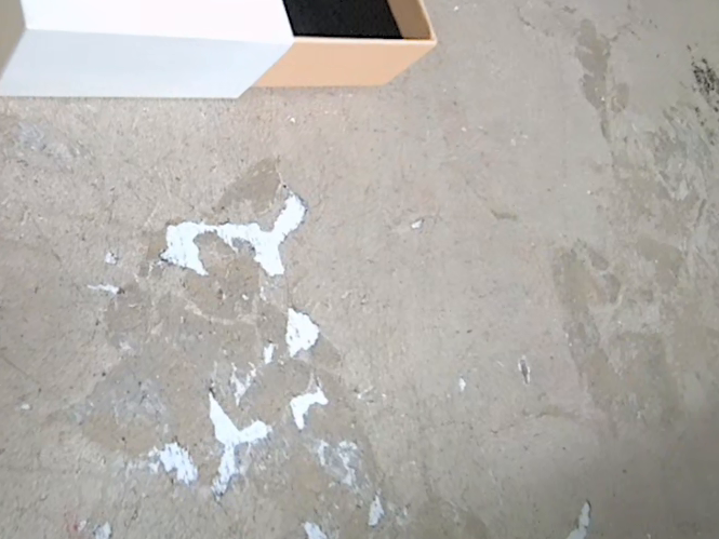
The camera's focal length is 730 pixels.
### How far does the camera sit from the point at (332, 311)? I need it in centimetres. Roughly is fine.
Close to 26 centimetres.

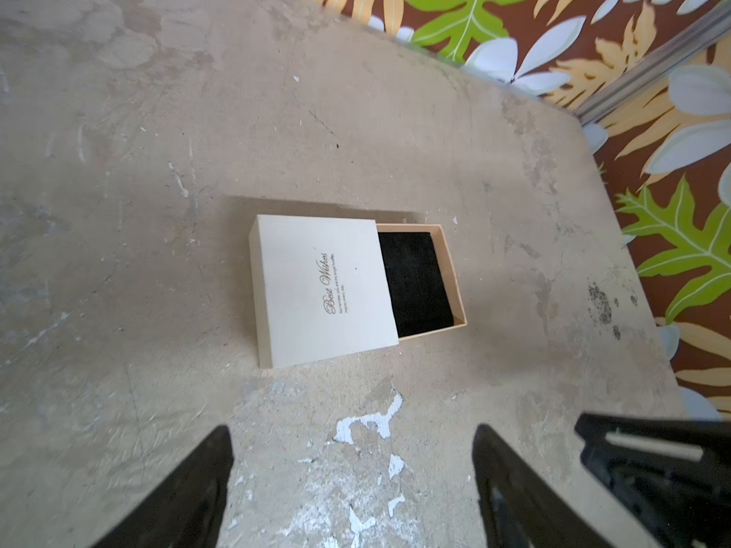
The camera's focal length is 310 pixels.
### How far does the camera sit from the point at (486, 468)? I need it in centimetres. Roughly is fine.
Close to 9 centimetres.

